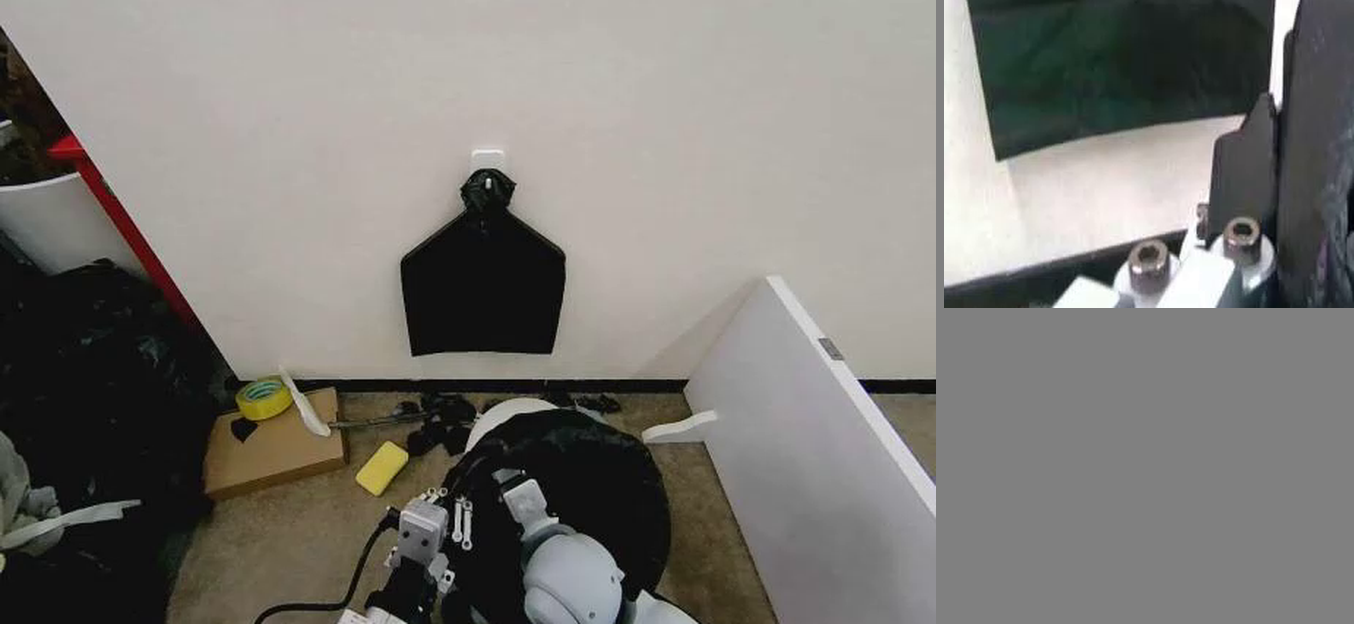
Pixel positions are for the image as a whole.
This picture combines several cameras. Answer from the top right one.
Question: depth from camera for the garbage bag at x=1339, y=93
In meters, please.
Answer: 0.081 meters

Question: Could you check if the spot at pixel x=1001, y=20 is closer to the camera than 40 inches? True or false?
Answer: true

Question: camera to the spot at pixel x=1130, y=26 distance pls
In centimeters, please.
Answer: 48.6 centimeters

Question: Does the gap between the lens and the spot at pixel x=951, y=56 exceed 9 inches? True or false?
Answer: true

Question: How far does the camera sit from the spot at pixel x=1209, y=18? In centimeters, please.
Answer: 49.8 centimeters

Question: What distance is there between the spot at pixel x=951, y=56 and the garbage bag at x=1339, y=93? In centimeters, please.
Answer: 47.8 centimeters

